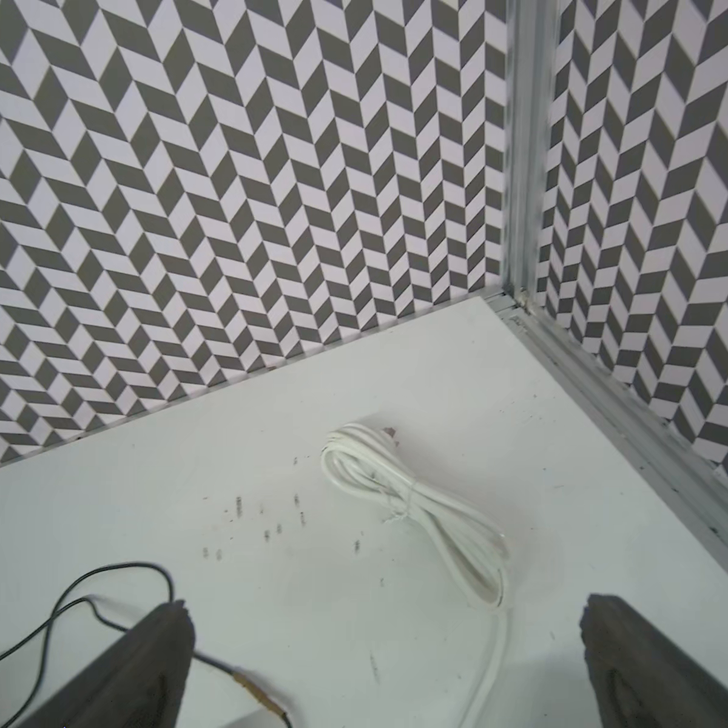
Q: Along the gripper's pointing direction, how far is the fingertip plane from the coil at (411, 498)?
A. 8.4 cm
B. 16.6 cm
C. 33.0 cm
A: B. 16.6 cm
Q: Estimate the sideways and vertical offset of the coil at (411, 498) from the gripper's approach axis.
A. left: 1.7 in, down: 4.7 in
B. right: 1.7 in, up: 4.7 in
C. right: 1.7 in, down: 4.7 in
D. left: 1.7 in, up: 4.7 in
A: C. right: 1.7 in, down: 4.7 in
